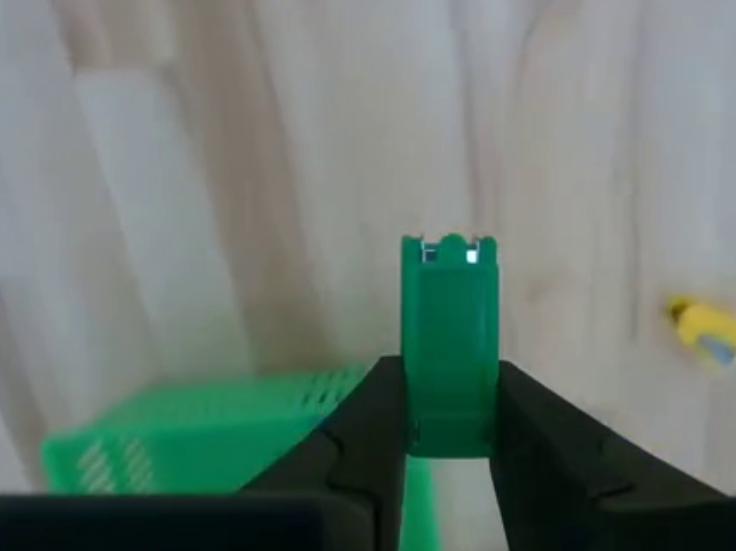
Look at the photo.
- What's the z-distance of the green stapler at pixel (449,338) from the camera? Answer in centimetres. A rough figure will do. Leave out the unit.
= 9
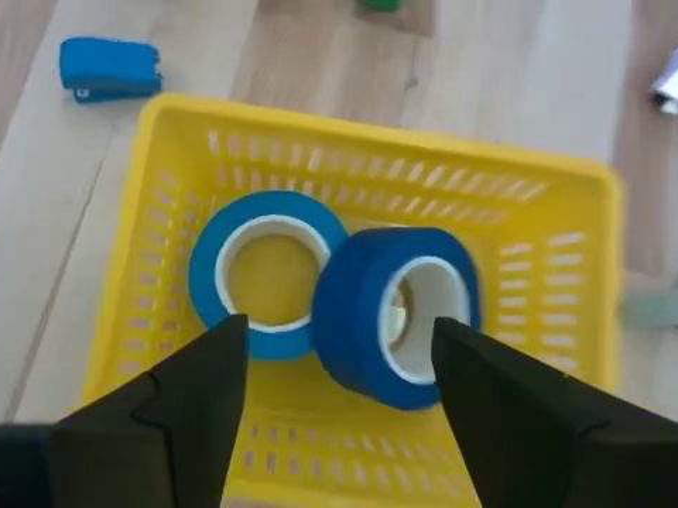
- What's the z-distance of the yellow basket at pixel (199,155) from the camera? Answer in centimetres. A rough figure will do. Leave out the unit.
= 15
